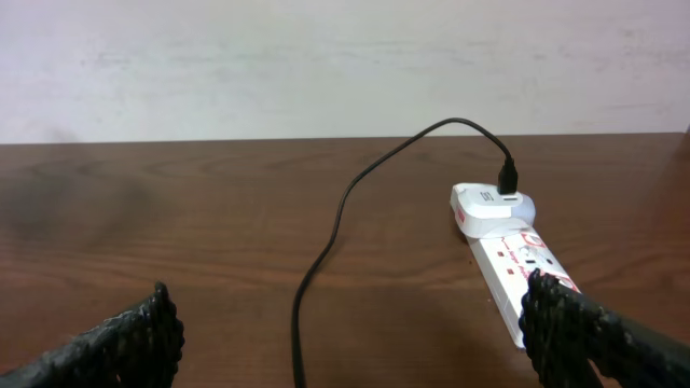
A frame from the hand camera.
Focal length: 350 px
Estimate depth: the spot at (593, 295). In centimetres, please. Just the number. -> 30.4
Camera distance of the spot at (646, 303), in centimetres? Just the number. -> 29.5
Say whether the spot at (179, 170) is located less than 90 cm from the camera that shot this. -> Yes.
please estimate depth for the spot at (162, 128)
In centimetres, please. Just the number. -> 62.0
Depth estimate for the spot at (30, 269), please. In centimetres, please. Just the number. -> 35.6
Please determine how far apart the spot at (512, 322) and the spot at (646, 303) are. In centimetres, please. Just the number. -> 13.1
